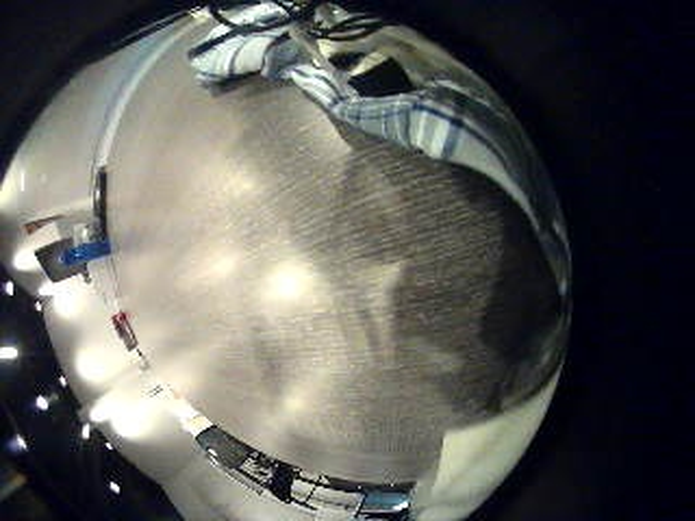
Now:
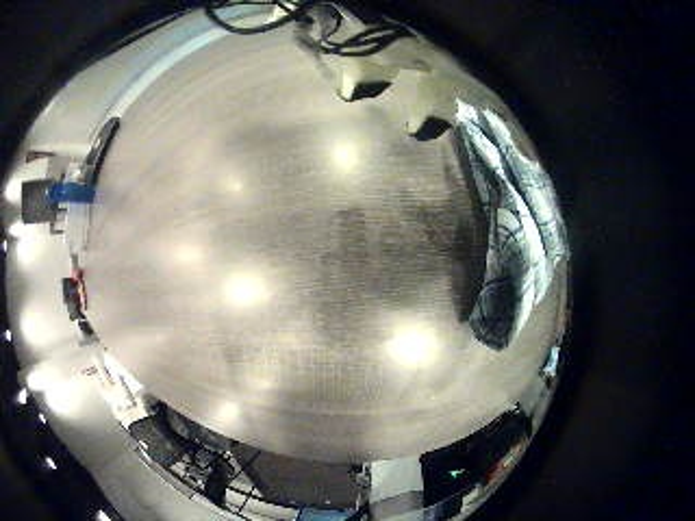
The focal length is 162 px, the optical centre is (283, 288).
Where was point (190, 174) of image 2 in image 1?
[158, 225]
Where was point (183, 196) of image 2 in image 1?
[161, 250]
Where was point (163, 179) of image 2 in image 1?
[144, 232]
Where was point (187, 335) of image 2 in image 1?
[213, 382]
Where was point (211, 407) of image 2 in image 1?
[253, 436]
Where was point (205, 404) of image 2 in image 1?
[247, 434]
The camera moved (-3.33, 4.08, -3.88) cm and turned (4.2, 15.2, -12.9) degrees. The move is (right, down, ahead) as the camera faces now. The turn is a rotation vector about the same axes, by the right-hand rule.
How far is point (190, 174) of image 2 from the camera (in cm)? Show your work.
Same point in image 1: (158, 225)
Lens distortion: too large to triangulate
Depth by eye ≈ 13.5 cm
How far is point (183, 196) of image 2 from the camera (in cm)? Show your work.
Same point in image 1: (161, 250)
Lens distortion: too large to triangulate
Depth by eye ≈ 14.0 cm
